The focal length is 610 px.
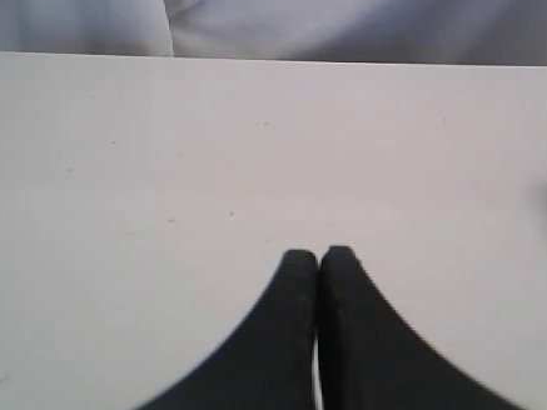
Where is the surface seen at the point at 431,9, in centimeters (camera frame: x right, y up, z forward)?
(21.8, 27.0, 82.3)

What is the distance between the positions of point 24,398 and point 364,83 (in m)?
0.423

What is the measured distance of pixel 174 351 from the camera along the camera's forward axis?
356 mm

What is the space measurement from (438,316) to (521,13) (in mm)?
604

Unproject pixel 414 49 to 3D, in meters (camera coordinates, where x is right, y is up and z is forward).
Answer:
(0.203, 0.223, 0.860)

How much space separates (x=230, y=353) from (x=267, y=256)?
334 mm

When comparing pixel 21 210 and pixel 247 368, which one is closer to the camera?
pixel 247 368

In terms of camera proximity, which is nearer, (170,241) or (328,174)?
(170,241)

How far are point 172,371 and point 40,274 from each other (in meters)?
0.124

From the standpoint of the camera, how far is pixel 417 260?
40.4 centimetres

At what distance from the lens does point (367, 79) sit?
2.065 feet

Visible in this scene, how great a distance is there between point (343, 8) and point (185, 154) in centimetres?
43.2

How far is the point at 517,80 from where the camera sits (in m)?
0.614

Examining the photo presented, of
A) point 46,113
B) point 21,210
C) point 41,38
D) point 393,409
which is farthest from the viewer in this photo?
point 41,38

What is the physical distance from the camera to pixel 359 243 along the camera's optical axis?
1.380 ft

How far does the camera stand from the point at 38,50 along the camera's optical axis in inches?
36.28

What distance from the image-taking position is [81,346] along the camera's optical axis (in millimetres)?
363

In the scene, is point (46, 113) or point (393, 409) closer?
point (393, 409)

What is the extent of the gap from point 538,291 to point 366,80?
31.6 centimetres

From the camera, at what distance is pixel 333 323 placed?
0.300 feet

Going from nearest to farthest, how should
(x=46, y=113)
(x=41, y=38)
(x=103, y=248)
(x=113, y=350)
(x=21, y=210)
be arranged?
(x=113, y=350) → (x=103, y=248) → (x=21, y=210) → (x=46, y=113) → (x=41, y=38)

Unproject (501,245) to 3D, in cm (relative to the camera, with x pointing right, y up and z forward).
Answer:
(15.4, -2.8, 41.3)

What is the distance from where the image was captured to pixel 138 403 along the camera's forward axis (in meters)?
0.331
